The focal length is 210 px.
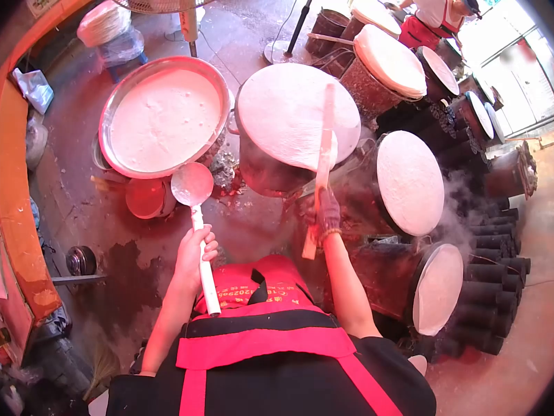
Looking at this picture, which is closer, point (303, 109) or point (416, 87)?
point (303, 109)

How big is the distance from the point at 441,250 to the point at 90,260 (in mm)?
1832

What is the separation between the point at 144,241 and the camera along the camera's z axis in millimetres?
1135

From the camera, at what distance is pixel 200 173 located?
45.3 centimetres

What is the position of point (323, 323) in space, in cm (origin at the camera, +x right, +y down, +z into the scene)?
(7.0, 17.2, 28.2)

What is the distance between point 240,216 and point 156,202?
51.5 centimetres

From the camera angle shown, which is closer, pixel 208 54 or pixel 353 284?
pixel 353 284

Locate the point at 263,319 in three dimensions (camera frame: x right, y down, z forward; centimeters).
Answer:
(-1.9, 16.1, 27.8)

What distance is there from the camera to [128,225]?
3.641 feet

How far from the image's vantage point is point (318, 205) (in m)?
0.510

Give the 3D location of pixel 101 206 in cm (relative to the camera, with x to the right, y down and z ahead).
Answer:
(-114.7, -1.9, 104.4)

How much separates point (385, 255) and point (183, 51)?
2.013 m

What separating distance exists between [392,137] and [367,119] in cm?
42.9

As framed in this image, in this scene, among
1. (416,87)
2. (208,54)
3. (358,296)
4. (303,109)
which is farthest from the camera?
(208,54)

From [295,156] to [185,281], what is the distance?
1.307 ft

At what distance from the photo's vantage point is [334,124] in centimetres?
56.5

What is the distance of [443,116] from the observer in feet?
3.179

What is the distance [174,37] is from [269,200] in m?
1.699

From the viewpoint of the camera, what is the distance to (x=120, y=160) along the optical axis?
597 millimetres

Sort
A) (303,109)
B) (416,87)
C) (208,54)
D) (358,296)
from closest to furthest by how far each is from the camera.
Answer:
(358,296) < (303,109) < (416,87) < (208,54)

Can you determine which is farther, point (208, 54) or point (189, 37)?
point (208, 54)

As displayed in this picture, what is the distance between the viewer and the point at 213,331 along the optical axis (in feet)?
0.809

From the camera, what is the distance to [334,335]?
252 millimetres
